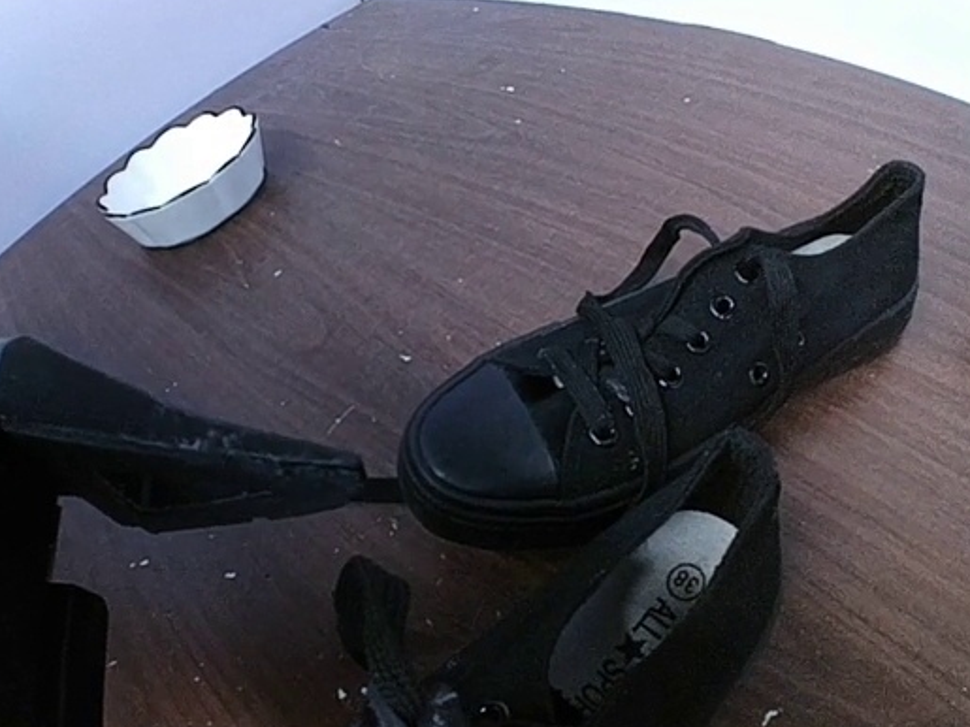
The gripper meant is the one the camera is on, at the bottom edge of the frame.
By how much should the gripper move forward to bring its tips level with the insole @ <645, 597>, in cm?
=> 6.6 cm.
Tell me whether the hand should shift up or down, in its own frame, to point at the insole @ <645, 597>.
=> The gripper should go down.
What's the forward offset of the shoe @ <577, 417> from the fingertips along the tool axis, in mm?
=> Still 121 mm.
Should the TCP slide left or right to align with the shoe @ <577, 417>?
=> Right for the shoe @ <577, 417>.
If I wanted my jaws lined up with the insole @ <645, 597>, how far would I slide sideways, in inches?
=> Probably 2.7 in right.
